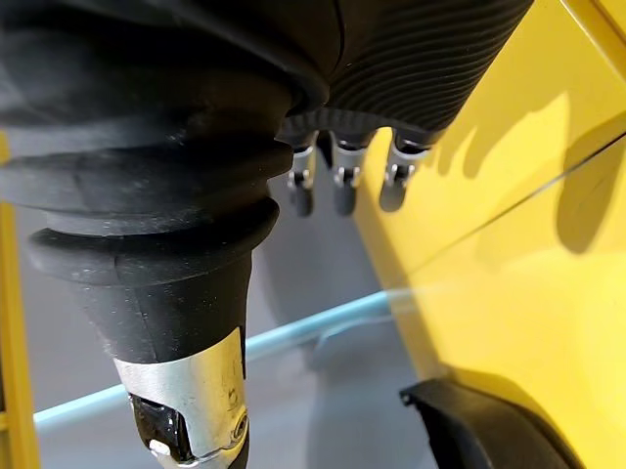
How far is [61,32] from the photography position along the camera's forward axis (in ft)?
0.12

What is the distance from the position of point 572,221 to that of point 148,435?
24.4 cm

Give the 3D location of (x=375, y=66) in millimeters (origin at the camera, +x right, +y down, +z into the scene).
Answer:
(19, -50, 81)

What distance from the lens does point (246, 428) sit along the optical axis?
11.9 centimetres

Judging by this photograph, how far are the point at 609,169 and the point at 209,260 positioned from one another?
0.21m

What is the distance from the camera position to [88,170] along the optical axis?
0.147 ft

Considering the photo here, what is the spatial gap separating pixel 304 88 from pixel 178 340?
7.0 cm

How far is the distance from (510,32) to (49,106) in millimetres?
108

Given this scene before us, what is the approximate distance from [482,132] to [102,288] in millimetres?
259

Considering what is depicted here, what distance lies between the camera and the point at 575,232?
0.18 metres

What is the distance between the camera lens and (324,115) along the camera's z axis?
101 millimetres

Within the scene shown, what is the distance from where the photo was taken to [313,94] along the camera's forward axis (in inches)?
2.85

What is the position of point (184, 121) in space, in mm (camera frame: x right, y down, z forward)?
(-19, -20, 47)

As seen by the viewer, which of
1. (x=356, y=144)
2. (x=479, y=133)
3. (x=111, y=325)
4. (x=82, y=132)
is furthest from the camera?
(x=479, y=133)

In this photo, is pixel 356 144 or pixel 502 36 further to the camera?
pixel 356 144

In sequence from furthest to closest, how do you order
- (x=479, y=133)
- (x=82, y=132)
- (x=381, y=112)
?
1. (x=479, y=133)
2. (x=381, y=112)
3. (x=82, y=132)

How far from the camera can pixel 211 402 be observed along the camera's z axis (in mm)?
97

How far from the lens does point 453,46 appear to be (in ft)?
0.26

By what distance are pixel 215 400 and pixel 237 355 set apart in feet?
0.06

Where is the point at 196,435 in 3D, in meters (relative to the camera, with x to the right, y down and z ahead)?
(-0.037, 0.064, 0.099)

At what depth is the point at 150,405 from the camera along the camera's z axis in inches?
3.65

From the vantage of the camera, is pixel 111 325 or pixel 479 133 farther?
pixel 479 133

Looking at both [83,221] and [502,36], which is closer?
[83,221]
